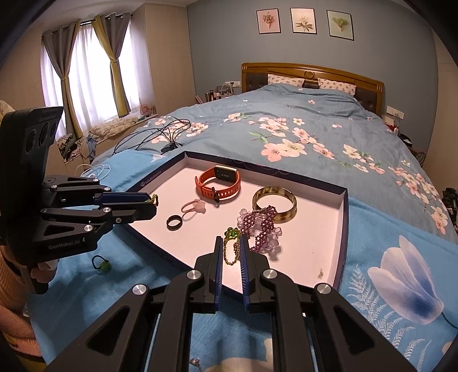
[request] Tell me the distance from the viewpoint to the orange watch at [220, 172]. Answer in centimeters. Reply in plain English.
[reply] The distance between the camera and the orange watch at [220, 172] comes out to 28.4 cm.
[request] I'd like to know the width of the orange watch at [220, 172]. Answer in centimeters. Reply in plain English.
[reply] Side to side, the width of the orange watch at [220, 172] is about 6.6 cm.
